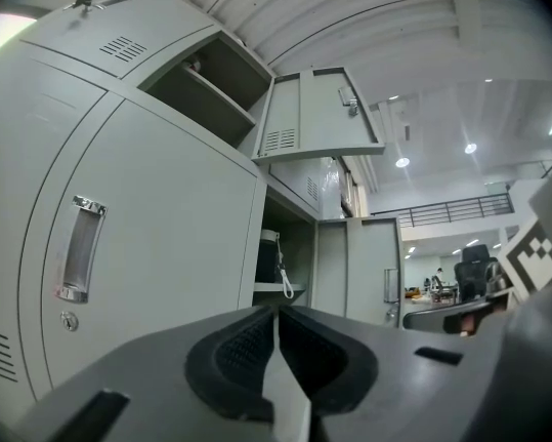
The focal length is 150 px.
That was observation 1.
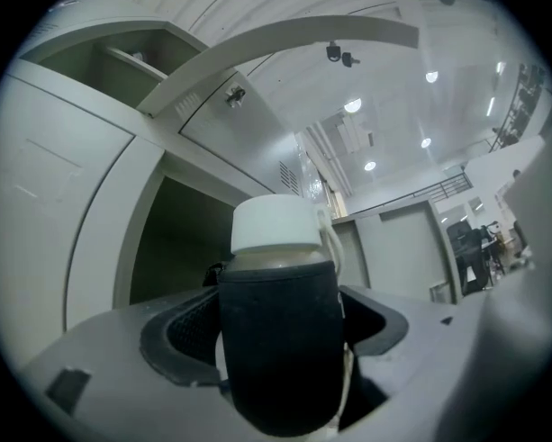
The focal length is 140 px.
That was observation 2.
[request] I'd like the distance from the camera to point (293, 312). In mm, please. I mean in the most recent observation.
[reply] Approximately 79 millimetres
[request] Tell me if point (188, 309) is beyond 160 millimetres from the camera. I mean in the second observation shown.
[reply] No
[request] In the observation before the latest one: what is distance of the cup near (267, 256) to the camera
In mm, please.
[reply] Approximately 435 millimetres
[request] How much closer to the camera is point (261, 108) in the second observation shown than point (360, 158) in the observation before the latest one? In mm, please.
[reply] 4152 millimetres
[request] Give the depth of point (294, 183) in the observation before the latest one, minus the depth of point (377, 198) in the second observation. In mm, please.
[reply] -4322 millimetres
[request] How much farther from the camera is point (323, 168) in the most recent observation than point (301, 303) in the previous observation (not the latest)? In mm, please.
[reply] 4060 millimetres
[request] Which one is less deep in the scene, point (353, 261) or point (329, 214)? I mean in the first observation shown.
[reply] Point (353, 261)
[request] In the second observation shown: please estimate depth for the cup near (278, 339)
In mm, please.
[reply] Approximately 74 millimetres
